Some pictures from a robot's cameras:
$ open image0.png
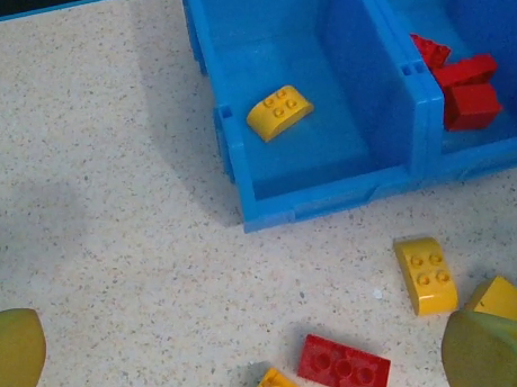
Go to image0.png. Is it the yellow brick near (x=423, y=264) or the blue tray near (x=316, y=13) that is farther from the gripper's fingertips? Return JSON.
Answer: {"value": "blue tray"}
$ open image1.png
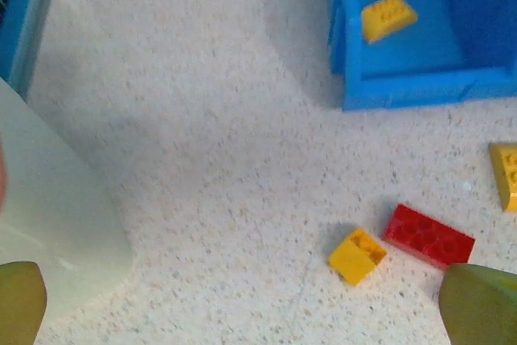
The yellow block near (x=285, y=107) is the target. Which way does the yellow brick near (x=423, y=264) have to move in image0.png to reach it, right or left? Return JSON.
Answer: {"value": "left"}
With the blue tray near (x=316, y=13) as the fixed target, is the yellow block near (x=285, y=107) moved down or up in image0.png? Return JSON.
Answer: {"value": "up"}
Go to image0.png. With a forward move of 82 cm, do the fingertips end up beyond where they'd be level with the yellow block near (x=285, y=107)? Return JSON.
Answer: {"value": true}
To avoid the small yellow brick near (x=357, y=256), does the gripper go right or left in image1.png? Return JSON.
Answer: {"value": "left"}
